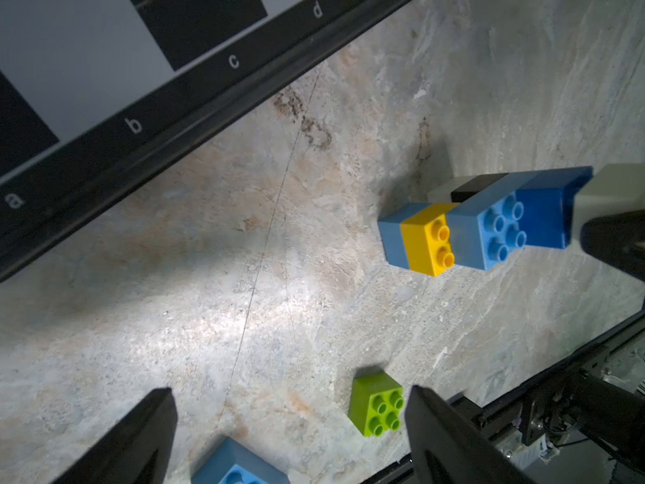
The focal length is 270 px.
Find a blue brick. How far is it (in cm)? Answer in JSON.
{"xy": [545, 195], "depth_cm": 14.5}
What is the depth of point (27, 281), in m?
0.114
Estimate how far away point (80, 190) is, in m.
0.083
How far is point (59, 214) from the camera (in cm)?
8.2
